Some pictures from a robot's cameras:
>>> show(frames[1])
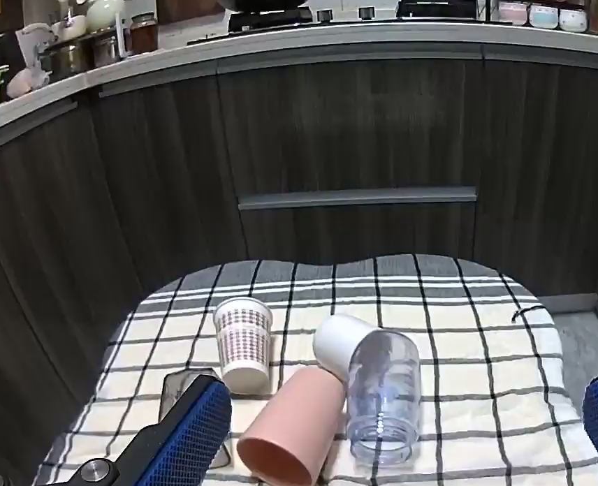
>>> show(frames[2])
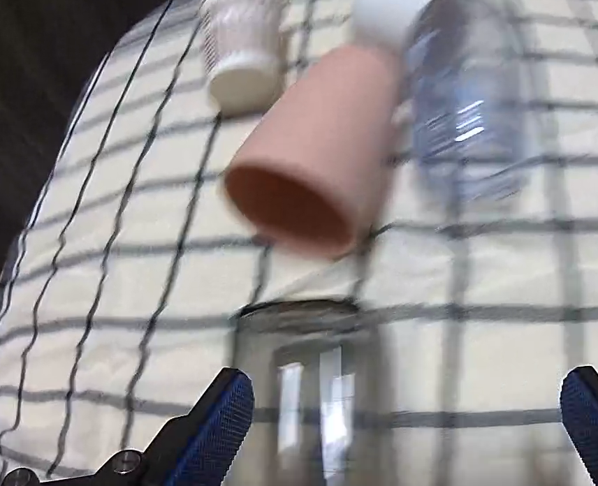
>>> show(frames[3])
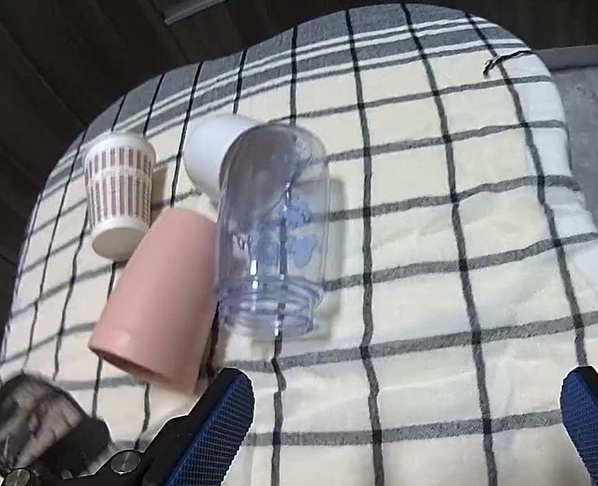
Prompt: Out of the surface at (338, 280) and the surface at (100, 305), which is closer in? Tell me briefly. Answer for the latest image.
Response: The surface at (338, 280) is closer to the camera.

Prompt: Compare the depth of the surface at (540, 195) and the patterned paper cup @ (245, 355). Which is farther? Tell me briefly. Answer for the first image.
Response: Farther: the surface at (540, 195)

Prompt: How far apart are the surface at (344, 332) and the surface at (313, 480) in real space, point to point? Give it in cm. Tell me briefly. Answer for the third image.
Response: That's roughly 9.1 cm.

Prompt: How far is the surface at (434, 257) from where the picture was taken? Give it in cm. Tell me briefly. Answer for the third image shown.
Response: Estimated at 25.4 cm.

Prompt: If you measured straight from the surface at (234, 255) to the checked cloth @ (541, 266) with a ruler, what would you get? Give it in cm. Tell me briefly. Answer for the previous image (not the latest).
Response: That's roughly 17.1 cm.

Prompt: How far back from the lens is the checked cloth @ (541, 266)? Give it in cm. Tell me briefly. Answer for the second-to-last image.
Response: 19.5 cm.

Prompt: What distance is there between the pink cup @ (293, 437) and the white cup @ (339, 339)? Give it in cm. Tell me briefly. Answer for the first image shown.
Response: It's about 13.2 cm.

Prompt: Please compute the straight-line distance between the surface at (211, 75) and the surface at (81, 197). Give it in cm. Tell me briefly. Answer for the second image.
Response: Roughly 15.1 cm in a straight line.

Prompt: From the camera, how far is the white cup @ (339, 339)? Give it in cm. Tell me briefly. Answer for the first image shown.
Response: It's 43.2 cm away.

